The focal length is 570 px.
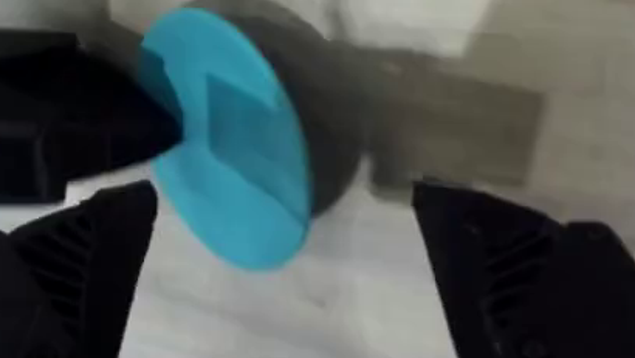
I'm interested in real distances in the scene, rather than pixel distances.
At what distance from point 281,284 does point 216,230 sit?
51mm

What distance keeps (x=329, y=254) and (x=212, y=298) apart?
3.54 inches

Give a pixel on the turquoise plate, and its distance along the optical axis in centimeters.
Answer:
(229, 154), 24.6 centimeters

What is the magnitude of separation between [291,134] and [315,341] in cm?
14.7

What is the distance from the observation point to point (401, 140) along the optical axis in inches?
9.14

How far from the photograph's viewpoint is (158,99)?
10.10 inches

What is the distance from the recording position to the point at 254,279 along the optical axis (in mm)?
308

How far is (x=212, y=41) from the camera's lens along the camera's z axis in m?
0.22

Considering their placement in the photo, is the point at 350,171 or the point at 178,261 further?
the point at 178,261

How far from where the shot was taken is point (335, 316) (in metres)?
0.30

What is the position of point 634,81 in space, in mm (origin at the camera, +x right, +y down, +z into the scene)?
(103, -32, 191)

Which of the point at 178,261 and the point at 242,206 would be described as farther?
the point at 178,261

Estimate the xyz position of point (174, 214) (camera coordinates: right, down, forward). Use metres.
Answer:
(-0.078, 0.019, 0.305)

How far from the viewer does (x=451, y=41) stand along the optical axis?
0.20m

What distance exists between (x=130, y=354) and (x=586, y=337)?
34.8cm

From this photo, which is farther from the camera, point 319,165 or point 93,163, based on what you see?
point 319,165

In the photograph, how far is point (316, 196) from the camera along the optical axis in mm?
263

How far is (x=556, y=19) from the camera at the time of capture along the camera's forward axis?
7.45 inches
